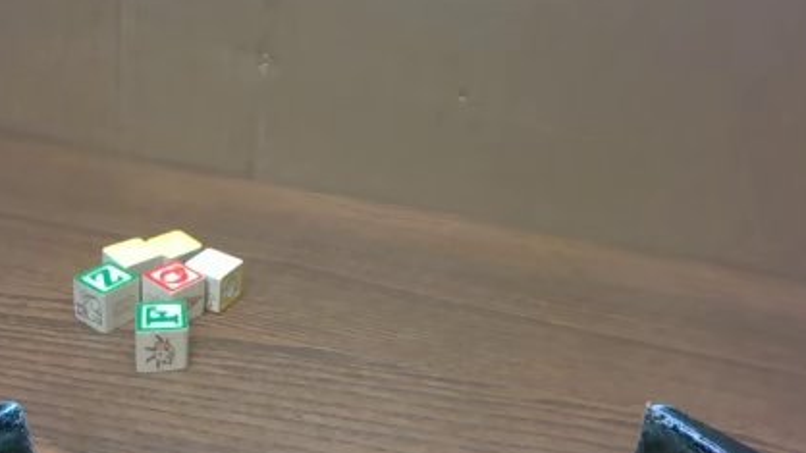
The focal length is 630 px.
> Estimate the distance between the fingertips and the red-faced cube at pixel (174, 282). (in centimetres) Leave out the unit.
33.0
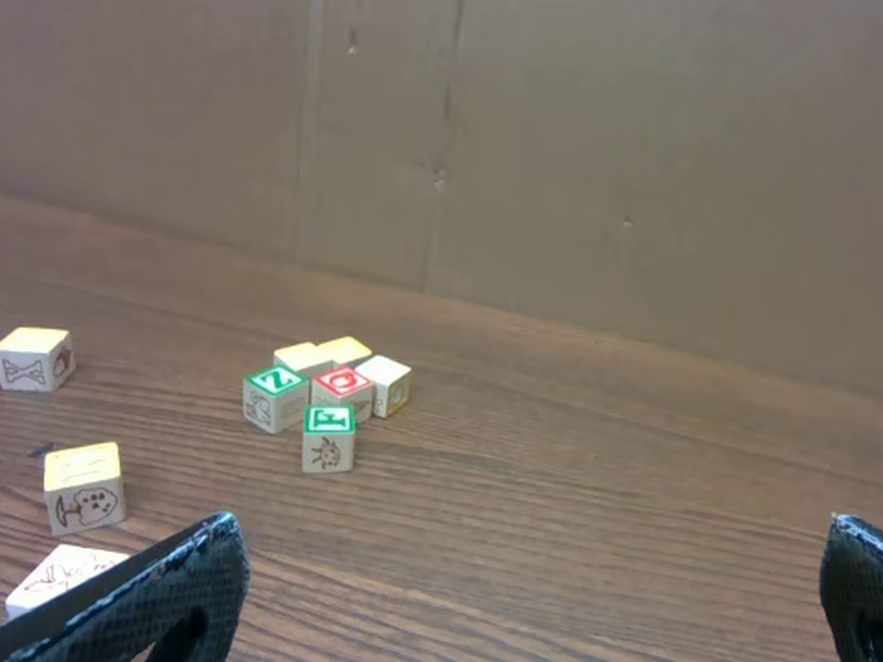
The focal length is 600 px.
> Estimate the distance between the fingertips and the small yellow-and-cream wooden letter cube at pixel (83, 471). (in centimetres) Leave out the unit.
30.2
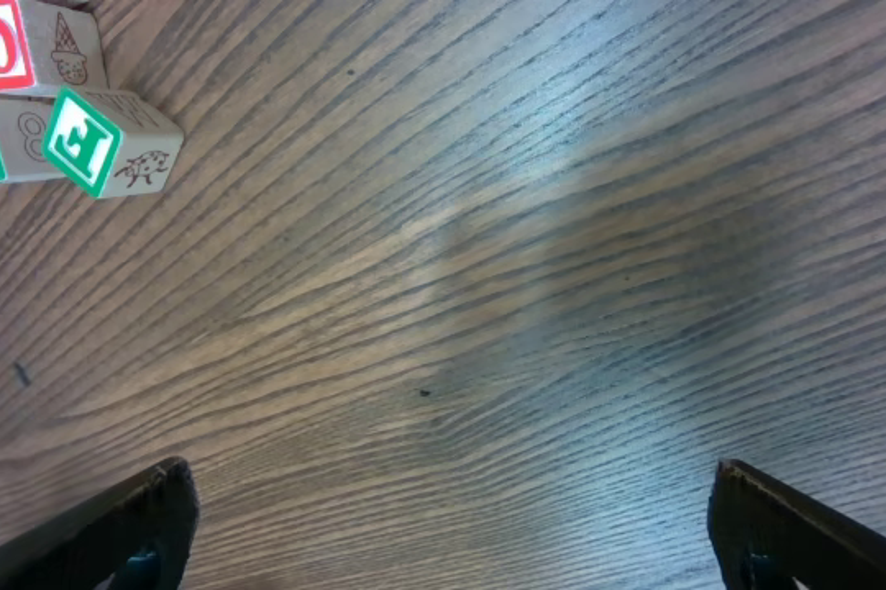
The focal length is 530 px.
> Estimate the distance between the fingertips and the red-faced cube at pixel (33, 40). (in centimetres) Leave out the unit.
21.2
